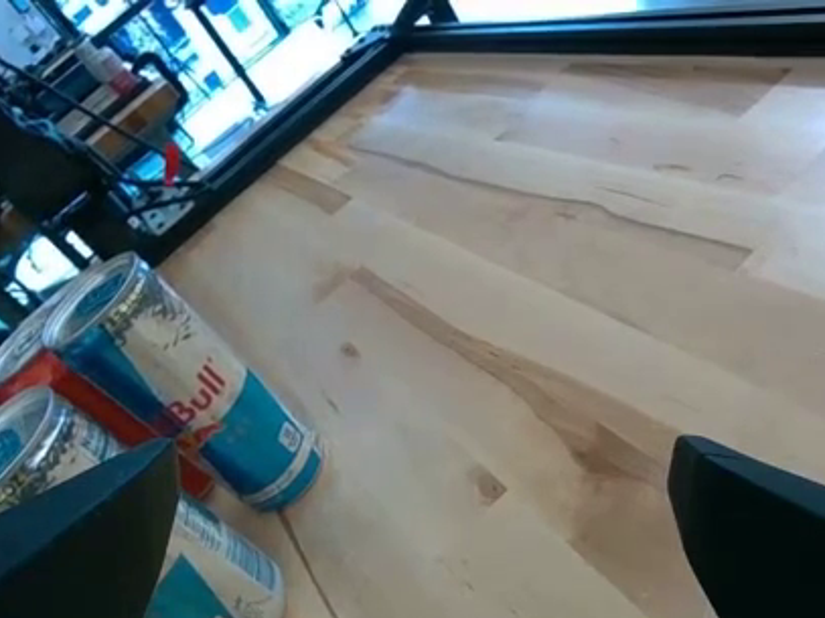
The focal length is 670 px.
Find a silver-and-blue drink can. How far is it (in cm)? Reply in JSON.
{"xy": [126, 333], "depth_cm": 25.6}
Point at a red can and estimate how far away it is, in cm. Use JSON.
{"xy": [23, 365], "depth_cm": 27.4}
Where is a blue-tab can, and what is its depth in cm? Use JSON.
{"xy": [217, 606], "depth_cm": 25.8}
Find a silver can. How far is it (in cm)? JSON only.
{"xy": [41, 444], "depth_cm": 20.9}
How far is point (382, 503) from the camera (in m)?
0.30
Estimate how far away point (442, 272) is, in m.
0.40
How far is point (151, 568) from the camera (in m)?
0.10
